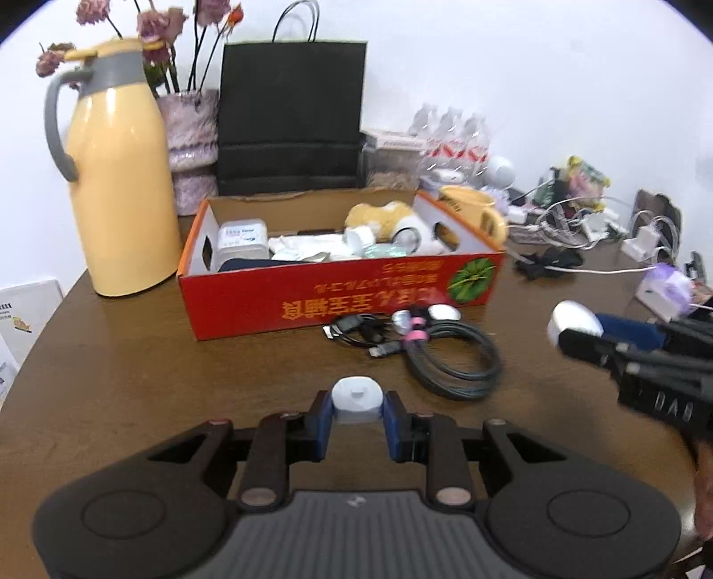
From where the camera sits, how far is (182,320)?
0.308 metres

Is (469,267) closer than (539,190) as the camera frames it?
Yes

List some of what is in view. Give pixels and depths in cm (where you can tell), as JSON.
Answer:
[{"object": "yellow thermos", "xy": [123, 178], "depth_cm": 26.3}, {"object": "white container", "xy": [243, 238], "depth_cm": 36.6}, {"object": "small white plug-like cap", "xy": [357, 397], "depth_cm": 13.9}, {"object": "pink tie", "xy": [416, 336]}, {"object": "red cardboard box", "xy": [339, 299], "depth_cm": 30.2}]

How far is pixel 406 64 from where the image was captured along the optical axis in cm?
52.9

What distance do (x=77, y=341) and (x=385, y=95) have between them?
68.3 centimetres

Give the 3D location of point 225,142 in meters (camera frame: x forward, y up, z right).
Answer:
(0.484, 0.311, -0.228)

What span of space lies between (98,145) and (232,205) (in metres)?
0.219

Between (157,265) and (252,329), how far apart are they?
171mm

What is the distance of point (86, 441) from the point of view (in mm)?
182

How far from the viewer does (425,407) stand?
24.8 cm

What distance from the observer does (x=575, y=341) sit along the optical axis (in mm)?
162

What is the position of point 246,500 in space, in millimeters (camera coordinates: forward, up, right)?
(58, -37, -23)

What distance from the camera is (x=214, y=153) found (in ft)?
1.616

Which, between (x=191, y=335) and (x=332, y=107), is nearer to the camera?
(x=191, y=335)

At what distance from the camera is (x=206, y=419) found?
0.725 feet

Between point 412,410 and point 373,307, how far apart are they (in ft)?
0.373

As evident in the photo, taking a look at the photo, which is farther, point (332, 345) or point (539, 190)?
point (539, 190)

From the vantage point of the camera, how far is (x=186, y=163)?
1.549ft
